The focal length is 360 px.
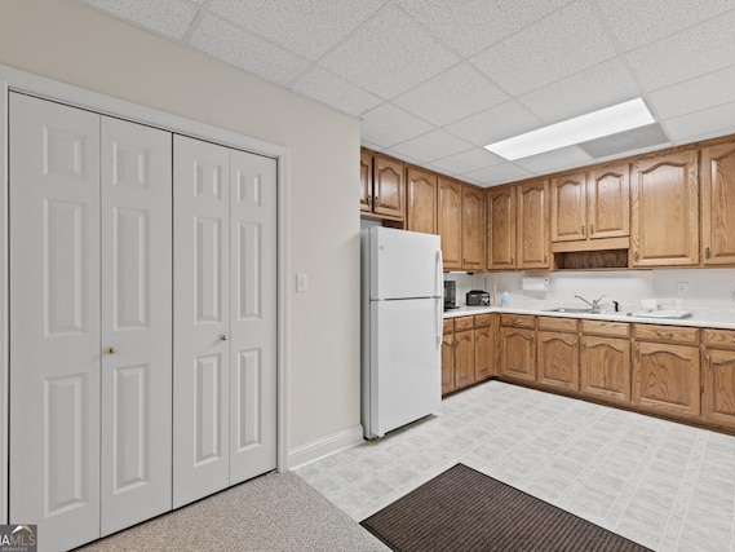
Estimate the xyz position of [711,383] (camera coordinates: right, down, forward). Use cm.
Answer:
(279, 87, 292)

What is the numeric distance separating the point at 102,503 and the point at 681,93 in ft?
13.4

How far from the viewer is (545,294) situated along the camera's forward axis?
456 cm

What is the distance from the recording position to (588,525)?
5.92 ft

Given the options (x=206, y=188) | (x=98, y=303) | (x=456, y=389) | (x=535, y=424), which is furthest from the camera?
(x=456, y=389)

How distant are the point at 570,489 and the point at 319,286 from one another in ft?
6.49

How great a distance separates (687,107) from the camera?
257 cm

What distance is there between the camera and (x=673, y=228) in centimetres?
335

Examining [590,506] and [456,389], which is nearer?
[590,506]

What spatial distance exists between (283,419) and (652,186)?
390 cm

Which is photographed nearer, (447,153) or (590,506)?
(590,506)

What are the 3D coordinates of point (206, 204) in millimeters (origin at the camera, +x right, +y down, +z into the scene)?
(-913, -403, 2047)

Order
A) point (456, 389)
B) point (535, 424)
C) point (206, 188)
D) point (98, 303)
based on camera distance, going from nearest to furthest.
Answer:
1. point (98, 303)
2. point (206, 188)
3. point (535, 424)
4. point (456, 389)

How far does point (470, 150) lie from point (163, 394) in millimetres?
3147

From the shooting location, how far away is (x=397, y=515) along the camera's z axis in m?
1.90

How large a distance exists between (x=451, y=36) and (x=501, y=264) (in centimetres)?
323

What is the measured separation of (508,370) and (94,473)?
3.89m

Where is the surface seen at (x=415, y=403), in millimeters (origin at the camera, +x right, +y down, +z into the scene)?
(402, 1071, 3023)

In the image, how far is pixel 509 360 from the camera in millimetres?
4234

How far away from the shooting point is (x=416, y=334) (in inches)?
121

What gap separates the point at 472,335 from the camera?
403 cm

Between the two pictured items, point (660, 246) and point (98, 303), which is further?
point (660, 246)

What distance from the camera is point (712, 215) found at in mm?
3143
